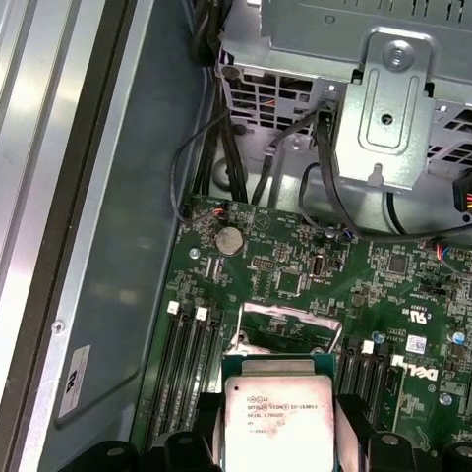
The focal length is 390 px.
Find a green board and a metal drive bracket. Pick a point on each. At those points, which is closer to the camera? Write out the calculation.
Green board: pixel (391, 292), depth ≈ 27.8 cm
Metal drive bracket: pixel (385, 113), depth ≈ 20.8 cm
Comparison: 20.8 < 27.8
Answer: metal drive bracket
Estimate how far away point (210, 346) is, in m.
0.28
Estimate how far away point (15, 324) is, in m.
0.32
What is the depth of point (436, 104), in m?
0.21
